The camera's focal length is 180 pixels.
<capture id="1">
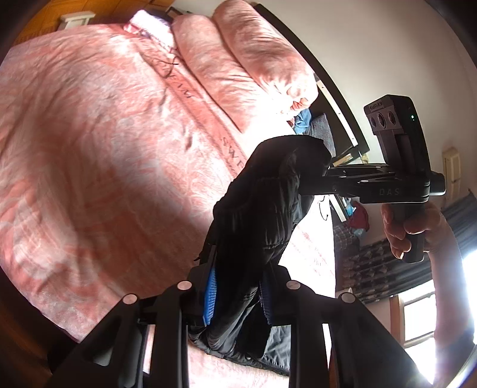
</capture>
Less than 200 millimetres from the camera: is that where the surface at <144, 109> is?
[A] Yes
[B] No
B
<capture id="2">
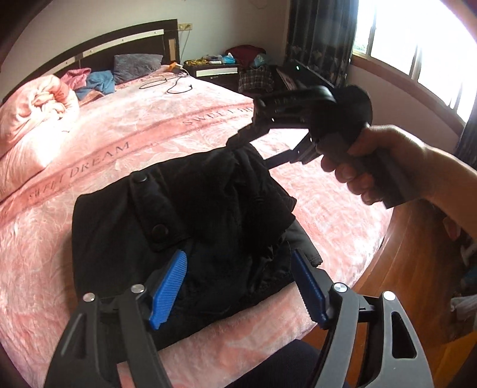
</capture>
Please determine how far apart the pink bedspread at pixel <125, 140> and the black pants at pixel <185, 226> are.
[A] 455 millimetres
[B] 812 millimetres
A
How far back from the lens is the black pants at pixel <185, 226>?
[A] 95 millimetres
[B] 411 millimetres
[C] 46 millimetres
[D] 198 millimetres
D
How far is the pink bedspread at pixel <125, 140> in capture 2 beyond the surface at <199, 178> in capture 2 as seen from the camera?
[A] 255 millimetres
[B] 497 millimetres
A
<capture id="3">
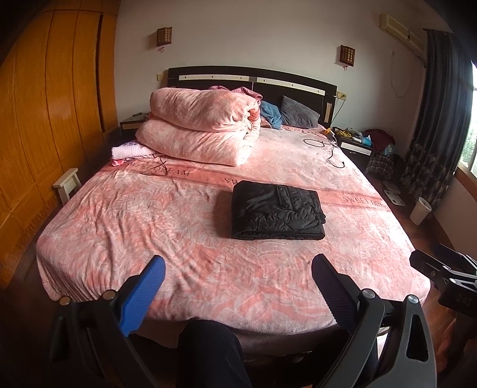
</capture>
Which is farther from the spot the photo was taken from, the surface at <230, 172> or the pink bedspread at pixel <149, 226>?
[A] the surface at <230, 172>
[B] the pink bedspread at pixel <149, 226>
A
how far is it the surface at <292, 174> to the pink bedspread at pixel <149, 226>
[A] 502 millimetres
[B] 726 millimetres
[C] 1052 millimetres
B
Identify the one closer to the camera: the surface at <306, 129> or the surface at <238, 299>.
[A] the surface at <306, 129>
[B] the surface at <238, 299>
B
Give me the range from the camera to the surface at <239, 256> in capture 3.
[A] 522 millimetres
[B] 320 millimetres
A
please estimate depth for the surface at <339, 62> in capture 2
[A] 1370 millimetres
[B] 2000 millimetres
A
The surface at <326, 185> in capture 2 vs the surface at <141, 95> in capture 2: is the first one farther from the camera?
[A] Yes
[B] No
B
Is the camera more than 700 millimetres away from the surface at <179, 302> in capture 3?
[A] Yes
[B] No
B
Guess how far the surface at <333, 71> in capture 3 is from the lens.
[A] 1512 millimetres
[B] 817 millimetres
A
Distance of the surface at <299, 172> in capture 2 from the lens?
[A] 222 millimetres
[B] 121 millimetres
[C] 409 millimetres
C
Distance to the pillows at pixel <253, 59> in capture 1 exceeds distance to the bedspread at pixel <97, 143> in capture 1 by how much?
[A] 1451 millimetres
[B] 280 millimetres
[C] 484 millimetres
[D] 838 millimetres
B
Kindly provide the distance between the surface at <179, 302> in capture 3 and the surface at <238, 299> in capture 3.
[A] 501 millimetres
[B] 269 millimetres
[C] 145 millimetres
C
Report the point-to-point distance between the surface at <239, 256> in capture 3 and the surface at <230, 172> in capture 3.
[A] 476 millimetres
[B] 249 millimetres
A
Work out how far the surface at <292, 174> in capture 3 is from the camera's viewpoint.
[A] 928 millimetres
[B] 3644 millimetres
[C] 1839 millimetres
A
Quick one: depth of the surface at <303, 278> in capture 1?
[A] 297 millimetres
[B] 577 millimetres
B
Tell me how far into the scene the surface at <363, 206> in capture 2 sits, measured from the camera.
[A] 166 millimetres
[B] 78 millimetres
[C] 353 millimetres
C
